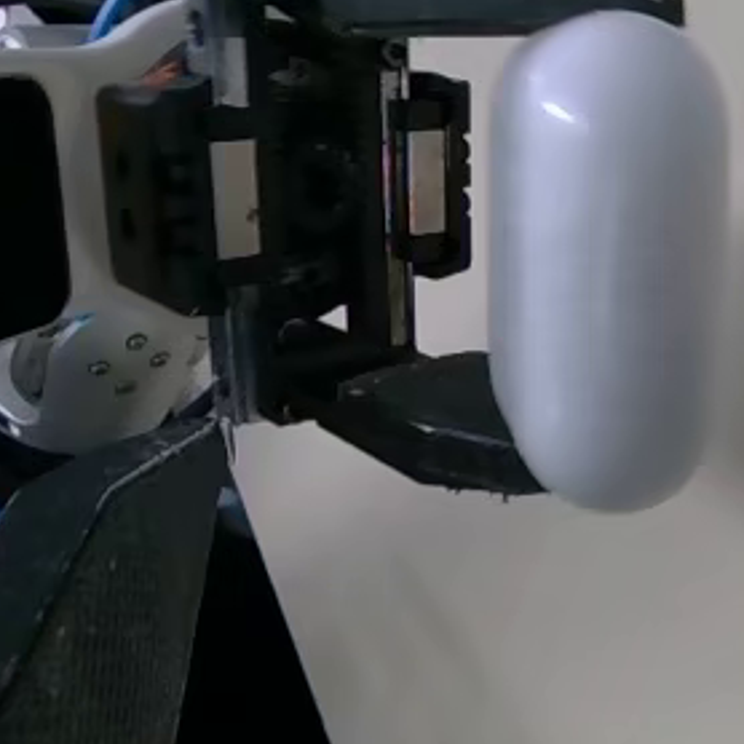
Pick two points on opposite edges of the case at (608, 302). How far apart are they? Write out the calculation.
Real span ≈ 5.4 cm
Edges: (608, 14), (608, 509)
Apparent span = 509 - 14 = 495 px
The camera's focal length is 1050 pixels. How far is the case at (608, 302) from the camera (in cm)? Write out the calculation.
Distance = focal length × real span / apparent span = 1050 × 5.4 / 495 = 11.5 cm
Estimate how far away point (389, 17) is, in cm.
14.6
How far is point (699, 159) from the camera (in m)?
0.10
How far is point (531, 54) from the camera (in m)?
0.11
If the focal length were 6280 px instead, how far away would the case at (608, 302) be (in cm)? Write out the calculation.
Distance = focal length × real span / apparent span = 6280 × 5.4 / 495 = 68.5 cm
